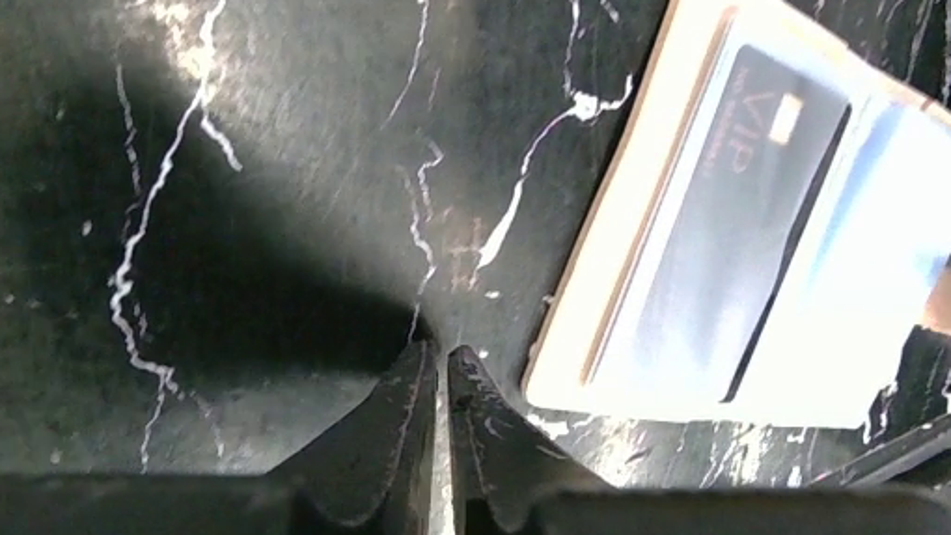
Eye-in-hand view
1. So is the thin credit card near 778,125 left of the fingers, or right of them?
Right.
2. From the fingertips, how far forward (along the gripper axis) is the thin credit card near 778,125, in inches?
~2.2 inches.
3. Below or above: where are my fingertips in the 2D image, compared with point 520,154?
Below.
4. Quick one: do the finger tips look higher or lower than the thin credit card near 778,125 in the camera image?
Lower.
